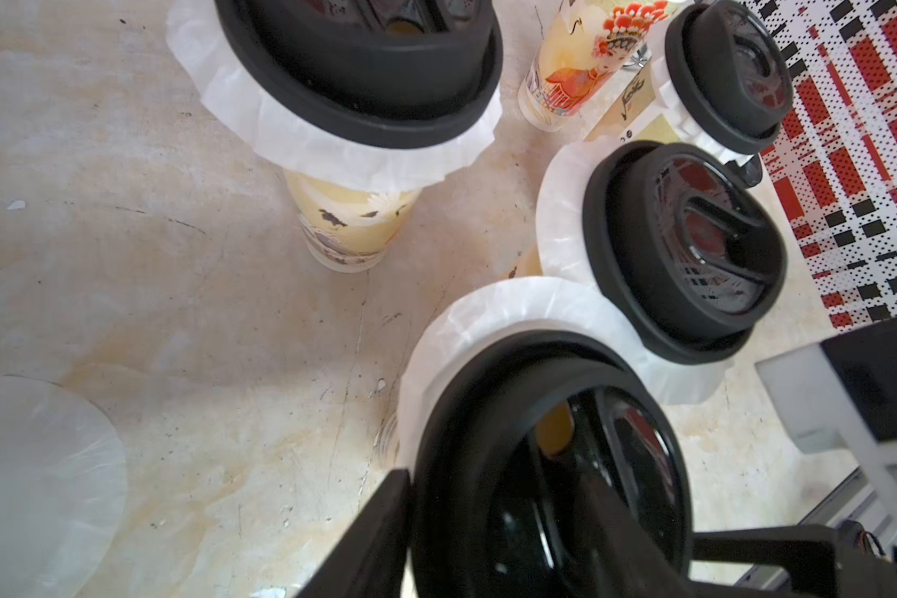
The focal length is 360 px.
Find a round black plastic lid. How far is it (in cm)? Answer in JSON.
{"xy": [725, 60], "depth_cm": 18.2}
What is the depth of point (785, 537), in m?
0.149
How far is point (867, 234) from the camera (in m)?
0.528
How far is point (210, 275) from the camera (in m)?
0.228
